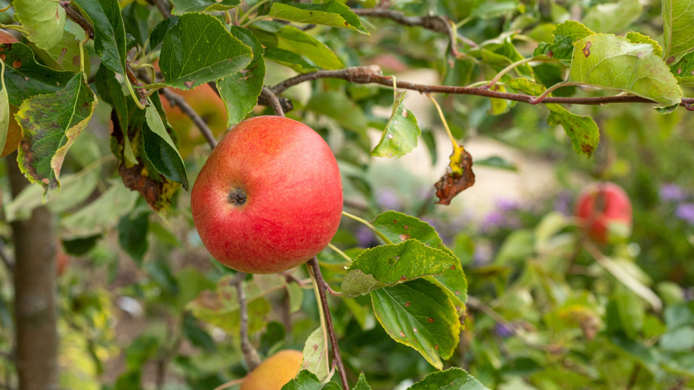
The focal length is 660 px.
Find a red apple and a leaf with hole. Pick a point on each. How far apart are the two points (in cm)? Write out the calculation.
Red apple: at (268, 196), depth ≈ 30.0 cm
Leaf with hole: at (398, 132), depth ≈ 32.8 cm
Offset in the image plane ≈ 7.0 cm
Depth offset = 32.8 - 30.0 = 2.8 cm
Total distance = sqrt(offset in the image plane^2 + depth offset^2) = sqrt(7.0^2 + 2.8^2) = 7.5 cm
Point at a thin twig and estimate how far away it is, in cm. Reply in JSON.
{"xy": [328, 321], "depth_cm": 33.2}
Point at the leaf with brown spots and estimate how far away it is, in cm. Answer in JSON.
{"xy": [52, 130], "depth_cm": 28.2}
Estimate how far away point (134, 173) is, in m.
0.350
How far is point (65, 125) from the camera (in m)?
0.285
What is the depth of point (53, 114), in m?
0.284
